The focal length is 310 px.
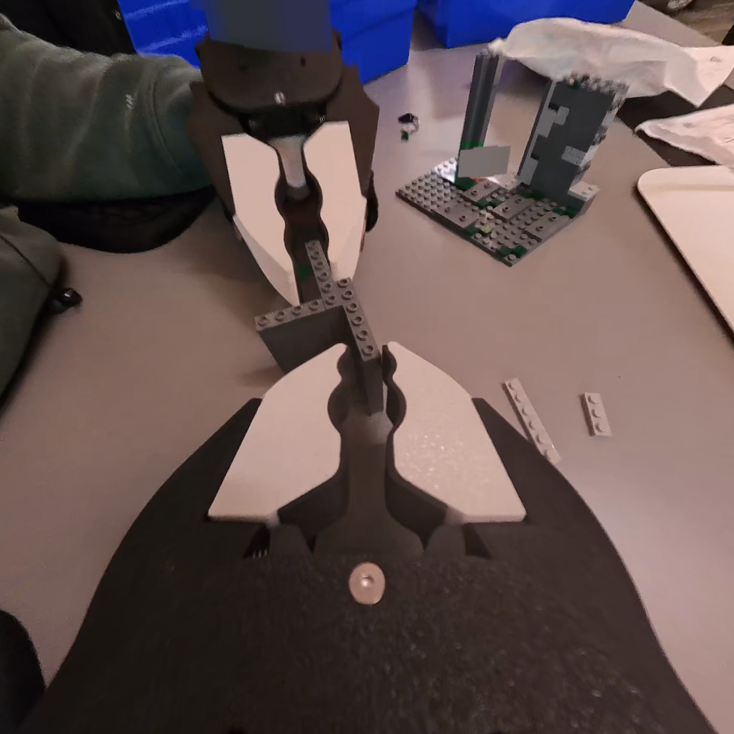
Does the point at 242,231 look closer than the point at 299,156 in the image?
Yes

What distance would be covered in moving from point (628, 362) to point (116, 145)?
1.270 feet

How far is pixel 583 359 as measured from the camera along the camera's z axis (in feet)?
0.611

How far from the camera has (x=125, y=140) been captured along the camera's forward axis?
23.2 cm

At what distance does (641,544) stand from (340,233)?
204mm

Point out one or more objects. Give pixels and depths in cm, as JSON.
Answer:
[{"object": "grey baseplate", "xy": [496, 222], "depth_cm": 24.5}]

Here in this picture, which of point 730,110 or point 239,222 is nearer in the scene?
point 239,222

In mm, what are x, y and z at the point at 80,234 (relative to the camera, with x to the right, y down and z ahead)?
(-247, -114, 265)

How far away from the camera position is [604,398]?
0.173 meters

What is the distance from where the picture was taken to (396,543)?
5.72 inches

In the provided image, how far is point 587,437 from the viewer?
16.3 cm

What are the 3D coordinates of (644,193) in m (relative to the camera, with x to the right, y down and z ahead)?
(0.226, -0.141, 0.250)

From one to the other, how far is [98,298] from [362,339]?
0.238 metres

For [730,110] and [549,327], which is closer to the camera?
[549,327]

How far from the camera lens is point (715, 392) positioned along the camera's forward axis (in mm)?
170

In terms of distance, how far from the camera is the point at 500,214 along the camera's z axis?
24.6 cm

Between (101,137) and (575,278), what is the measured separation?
0.365 meters

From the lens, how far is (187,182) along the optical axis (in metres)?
0.261
